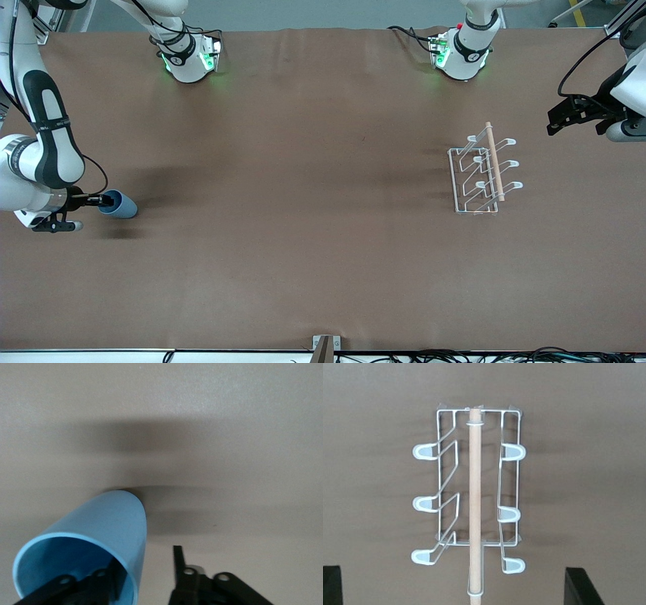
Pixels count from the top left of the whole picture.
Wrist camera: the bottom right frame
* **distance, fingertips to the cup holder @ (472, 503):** 29 centimeters.
